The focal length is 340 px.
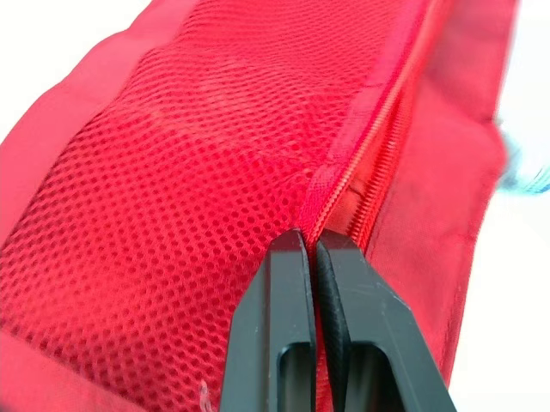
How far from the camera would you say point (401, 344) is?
0.057 meters

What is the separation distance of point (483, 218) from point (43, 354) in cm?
15.0

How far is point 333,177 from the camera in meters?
0.104

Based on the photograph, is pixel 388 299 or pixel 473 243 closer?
pixel 388 299

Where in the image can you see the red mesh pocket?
(180, 197)

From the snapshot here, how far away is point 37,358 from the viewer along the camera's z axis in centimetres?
10.0

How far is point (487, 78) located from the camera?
0.480 ft

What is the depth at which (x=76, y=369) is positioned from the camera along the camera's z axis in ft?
0.320

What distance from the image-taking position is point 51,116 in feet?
0.474

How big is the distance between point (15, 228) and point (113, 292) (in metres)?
0.049

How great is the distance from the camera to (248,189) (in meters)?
0.115

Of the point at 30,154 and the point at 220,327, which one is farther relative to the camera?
the point at 30,154

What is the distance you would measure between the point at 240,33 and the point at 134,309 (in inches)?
5.11

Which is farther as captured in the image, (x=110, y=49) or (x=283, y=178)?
(x=110, y=49)

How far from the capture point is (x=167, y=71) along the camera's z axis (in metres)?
0.148

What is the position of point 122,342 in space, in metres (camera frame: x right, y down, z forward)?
(-0.045, 0.039, 0.100)

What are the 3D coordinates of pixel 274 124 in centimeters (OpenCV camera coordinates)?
(-0.1, -3.1, 12.5)

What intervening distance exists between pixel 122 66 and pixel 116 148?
0.050 meters
